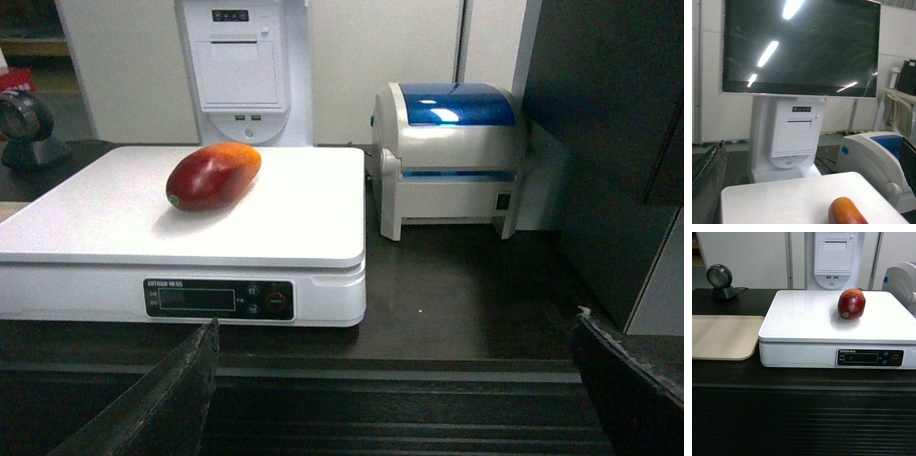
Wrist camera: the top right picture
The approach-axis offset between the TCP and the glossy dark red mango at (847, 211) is 5 in.
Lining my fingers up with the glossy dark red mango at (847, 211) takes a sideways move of 3 in to the right.
